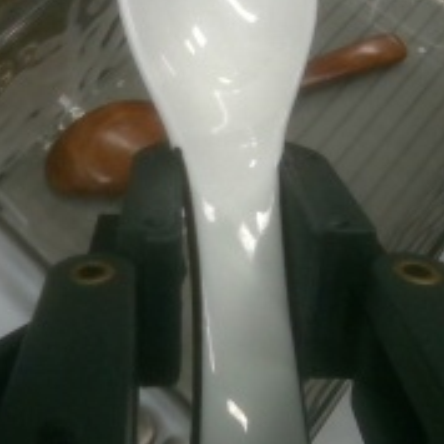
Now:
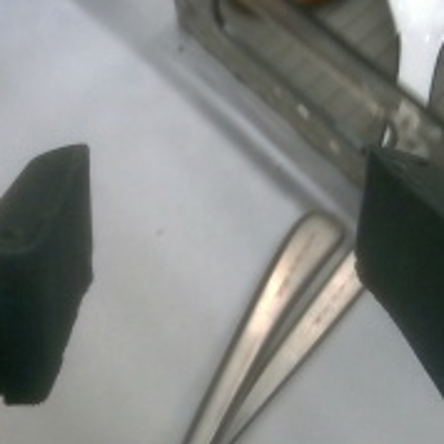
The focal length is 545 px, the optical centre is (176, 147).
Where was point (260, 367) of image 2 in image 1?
out of view
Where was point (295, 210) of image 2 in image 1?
hidden
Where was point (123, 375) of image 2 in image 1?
out of view
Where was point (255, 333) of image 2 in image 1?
out of view
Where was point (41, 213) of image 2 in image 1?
on the gripper
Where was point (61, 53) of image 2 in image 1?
out of view
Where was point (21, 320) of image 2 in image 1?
on the gripper
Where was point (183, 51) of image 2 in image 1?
out of view
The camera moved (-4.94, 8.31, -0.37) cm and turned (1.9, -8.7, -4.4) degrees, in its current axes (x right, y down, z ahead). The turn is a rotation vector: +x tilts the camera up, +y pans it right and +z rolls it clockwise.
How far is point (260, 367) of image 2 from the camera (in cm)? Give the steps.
Match in image 1: out of view, so can't triangulate
Estimated depth ≈ 19.0 cm
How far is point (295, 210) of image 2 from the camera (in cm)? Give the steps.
Match in image 1: hidden, so can't triangulate
Estimated depth ≈ 21.5 cm
